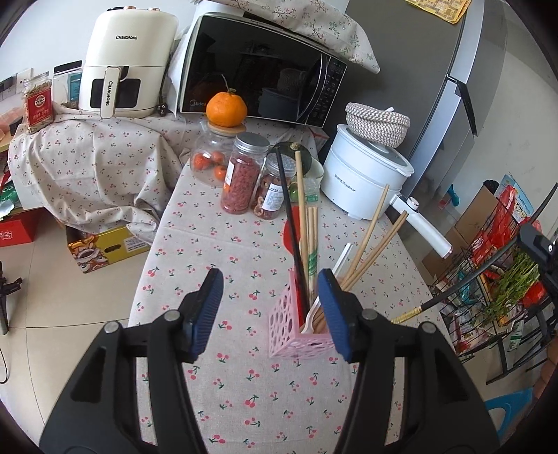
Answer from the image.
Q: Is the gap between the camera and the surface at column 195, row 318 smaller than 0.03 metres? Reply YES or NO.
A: NO
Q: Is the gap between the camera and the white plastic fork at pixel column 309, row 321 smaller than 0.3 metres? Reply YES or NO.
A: YES
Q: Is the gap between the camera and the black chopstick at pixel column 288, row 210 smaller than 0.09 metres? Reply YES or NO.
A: NO
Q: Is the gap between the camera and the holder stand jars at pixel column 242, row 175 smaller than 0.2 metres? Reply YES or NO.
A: NO
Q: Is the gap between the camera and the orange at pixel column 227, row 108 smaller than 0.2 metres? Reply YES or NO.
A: NO
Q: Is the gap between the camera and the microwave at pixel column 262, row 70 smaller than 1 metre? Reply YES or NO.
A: YES
